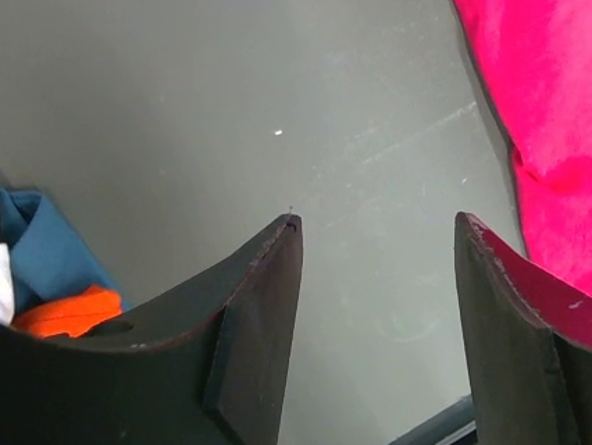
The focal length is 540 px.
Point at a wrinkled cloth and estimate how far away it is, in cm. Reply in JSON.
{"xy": [54, 267], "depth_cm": 27.7}
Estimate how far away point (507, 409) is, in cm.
8.7
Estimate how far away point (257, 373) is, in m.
0.10
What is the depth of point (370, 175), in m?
0.33
